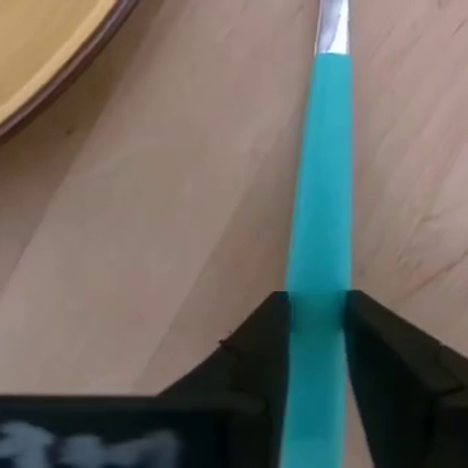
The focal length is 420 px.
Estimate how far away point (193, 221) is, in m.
0.119
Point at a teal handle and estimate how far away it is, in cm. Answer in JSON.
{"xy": [317, 281], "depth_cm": 10.5}
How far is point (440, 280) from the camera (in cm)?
12.1
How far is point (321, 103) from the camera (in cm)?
11.4
